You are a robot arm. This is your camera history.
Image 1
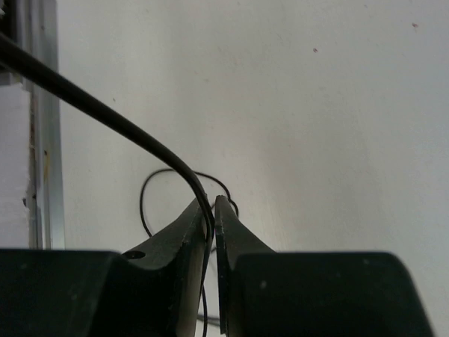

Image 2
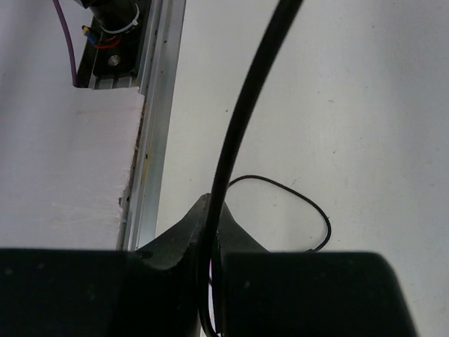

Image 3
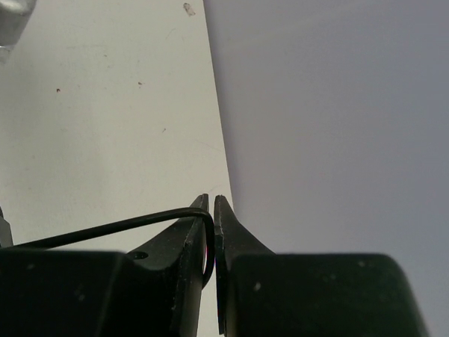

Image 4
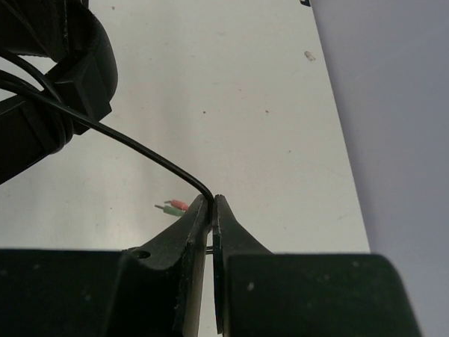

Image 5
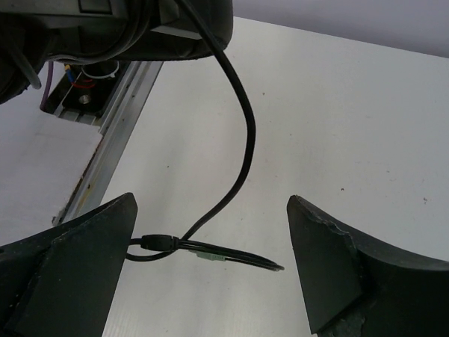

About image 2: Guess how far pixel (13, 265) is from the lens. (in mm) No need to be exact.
33 millimetres
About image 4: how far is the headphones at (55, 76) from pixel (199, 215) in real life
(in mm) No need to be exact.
79 millimetres
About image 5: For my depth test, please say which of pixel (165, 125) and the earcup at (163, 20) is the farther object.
Pixel (165, 125)
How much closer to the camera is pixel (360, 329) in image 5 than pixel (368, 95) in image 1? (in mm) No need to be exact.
296 millimetres
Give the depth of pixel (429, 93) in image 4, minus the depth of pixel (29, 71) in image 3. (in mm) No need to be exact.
147 millimetres
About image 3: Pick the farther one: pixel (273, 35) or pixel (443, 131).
Pixel (273, 35)
